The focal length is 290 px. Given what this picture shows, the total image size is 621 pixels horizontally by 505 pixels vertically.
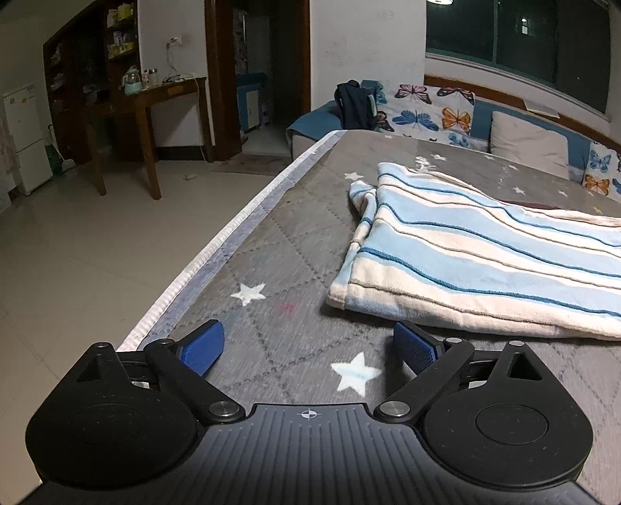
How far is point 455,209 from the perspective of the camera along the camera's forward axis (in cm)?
23.3

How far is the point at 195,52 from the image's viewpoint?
1.840 m

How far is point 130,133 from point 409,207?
10.421 ft

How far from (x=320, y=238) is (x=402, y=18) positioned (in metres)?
1.978

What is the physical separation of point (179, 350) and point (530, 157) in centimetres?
193.3

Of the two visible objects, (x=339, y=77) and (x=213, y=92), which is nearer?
(x=339, y=77)

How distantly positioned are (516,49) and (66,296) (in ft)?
12.174

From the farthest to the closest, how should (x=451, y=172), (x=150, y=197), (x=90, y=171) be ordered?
(x=90, y=171) > (x=150, y=197) > (x=451, y=172)

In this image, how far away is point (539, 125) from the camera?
1.316 m

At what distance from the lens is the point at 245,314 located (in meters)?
0.176

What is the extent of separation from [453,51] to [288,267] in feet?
8.852

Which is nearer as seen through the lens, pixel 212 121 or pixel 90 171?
pixel 212 121

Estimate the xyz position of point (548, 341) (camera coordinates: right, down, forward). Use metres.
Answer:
(0.161, 0.057, 0.140)

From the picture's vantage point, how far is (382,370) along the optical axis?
143mm

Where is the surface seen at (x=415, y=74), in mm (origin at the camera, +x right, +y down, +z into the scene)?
(704, -1207, 1565)

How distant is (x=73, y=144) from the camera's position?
8.928 ft

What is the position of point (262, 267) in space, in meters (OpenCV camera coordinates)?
(-0.034, 0.008, 0.213)

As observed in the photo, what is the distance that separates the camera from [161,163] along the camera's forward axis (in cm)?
246.7

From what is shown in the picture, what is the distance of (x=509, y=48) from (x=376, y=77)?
57.18 inches

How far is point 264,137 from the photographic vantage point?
2.886 metres

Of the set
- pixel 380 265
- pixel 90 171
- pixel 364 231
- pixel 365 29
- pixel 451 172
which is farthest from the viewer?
pixel 90 171

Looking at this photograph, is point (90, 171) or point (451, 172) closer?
point (451, 172)

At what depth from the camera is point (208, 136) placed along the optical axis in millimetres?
2266
